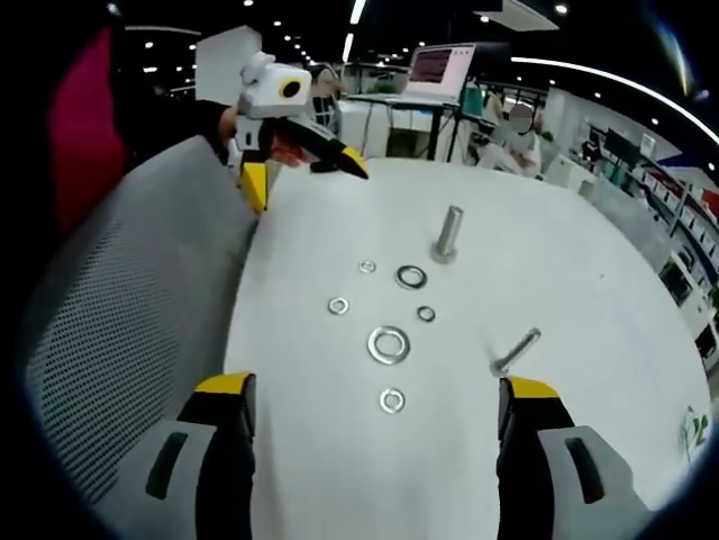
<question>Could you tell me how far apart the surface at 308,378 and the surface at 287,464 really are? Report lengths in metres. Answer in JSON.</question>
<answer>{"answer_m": 0.070}</answer>
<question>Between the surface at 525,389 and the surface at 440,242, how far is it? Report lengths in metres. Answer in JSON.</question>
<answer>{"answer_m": 0.204}</answer>
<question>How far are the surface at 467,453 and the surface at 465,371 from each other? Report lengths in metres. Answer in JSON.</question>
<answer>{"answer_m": 0.071}</answer>
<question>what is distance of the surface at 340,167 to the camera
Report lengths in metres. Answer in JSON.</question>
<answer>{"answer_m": 0.271}</answer>
